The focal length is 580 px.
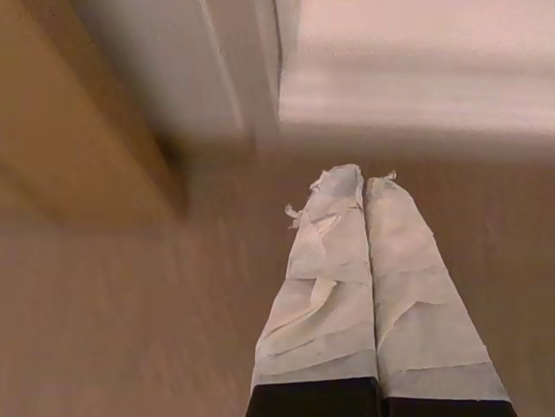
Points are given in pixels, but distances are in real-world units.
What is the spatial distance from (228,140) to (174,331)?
25.2cm

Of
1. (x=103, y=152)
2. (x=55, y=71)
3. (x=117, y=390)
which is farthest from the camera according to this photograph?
(x=117, y=390)

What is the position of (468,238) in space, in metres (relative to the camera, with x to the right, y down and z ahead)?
(0.244, 0.039, 0.718)

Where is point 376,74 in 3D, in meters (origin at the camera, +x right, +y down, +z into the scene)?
(0.128, -0.172, 0.732)

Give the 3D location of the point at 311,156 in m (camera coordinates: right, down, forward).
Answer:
(0.046, -0.070, 0.775)

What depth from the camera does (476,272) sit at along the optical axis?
701mm

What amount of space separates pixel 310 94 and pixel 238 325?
0.304 metres

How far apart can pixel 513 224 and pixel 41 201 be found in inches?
22.78

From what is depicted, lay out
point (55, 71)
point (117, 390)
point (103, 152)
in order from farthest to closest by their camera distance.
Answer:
point (117, 390)
point (103, 152)
point (55, 71)

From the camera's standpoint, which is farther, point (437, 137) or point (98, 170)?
point (437, 137)

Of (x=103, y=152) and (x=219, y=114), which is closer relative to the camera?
(x=103, y=152)

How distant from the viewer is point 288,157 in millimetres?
778

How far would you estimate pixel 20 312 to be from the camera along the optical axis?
731mm

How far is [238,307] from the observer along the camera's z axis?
2.329ft

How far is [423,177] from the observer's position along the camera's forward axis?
0.752m

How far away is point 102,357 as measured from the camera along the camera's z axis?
702 mm

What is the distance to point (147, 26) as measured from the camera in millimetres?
549

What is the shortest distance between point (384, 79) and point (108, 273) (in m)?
0.430

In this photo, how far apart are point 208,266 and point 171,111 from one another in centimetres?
19.7

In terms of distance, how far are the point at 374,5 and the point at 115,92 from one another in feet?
1.331

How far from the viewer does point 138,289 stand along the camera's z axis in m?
0.728

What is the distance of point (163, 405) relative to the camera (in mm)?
676
